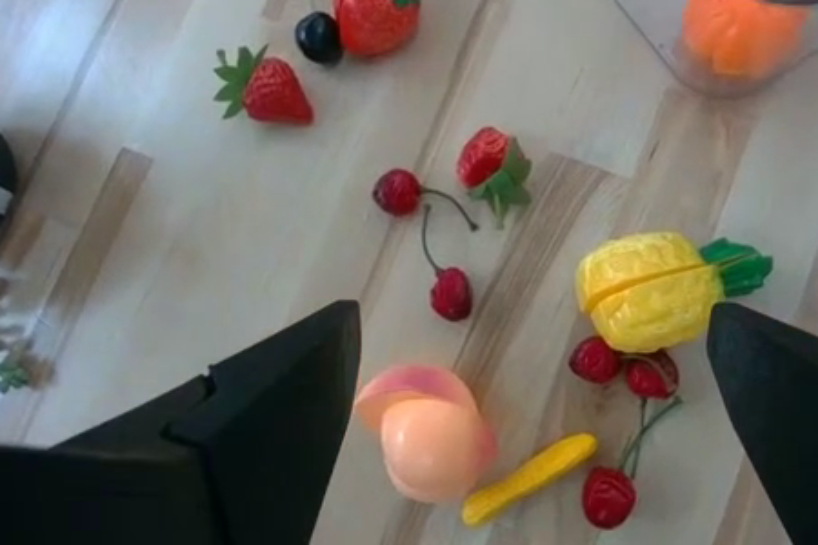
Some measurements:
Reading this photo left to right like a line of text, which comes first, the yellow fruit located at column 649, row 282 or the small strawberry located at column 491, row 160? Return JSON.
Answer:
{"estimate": "the small strawberry"}
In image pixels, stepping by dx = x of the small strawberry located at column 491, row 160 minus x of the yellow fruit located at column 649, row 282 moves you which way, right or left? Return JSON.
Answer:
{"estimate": "left"}
